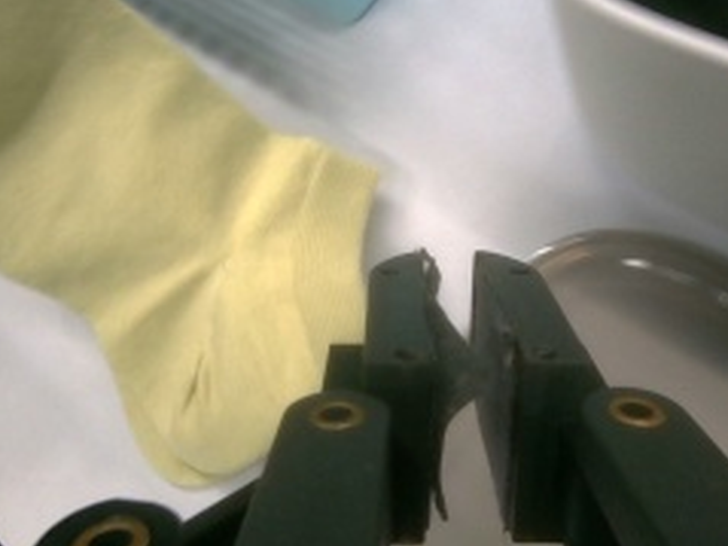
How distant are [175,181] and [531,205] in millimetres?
95

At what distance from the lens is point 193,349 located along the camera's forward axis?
195 mm

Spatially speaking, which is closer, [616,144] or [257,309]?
[616,144]

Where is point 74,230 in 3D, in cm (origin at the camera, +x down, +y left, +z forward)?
(-1.2, 7.8, 18.1)

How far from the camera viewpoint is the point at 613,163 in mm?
171

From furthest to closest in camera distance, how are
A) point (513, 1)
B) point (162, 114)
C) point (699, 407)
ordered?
point (513, 1) > point (162, 114) > point (699, 407)

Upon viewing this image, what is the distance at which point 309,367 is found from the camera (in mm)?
175

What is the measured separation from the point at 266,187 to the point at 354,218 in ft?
0.091

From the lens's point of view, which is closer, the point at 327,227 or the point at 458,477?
the point at 458,477

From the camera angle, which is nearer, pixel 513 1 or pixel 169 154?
pixel 169 154

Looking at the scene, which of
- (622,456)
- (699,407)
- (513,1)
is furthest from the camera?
(513,1)

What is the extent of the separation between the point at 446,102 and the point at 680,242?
0.079 m

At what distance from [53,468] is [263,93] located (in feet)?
0.448

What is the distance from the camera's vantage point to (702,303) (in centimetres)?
15.3

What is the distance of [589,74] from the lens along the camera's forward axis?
0.131m

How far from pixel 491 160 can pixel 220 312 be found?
89mm

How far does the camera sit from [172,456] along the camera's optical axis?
7.43 inches

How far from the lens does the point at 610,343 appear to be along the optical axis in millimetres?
157

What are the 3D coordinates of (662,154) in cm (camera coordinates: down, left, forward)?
(-2.5, -6.4, 13.8)

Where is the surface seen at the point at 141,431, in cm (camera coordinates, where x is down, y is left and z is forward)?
(4.6, 6.4, 19.4)

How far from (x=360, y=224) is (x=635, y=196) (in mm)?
74

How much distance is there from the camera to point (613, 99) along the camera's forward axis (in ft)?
0.431

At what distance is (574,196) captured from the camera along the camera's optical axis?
6.88 inches
